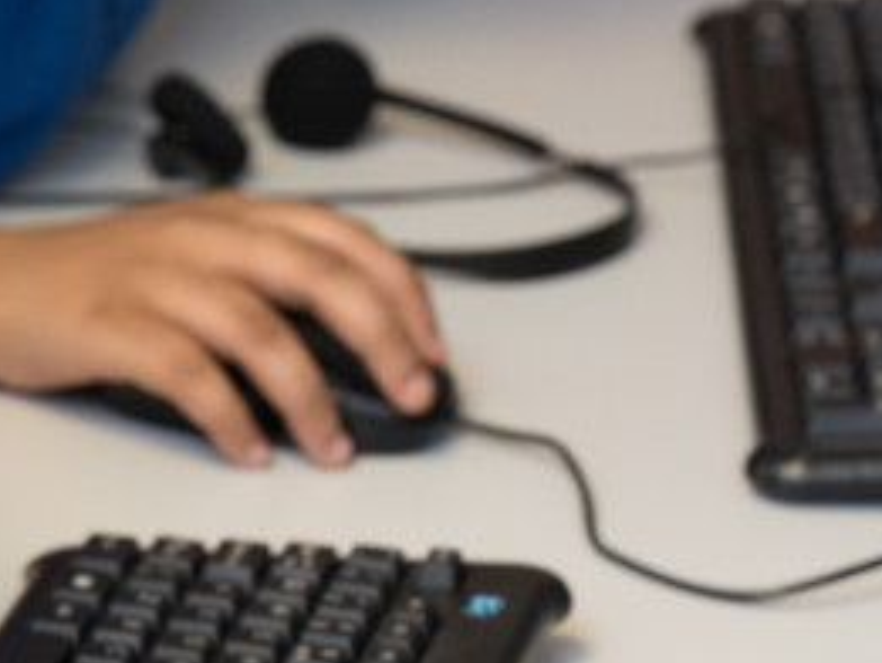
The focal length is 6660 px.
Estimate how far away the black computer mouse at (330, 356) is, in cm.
218.4
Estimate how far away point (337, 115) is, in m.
2.428
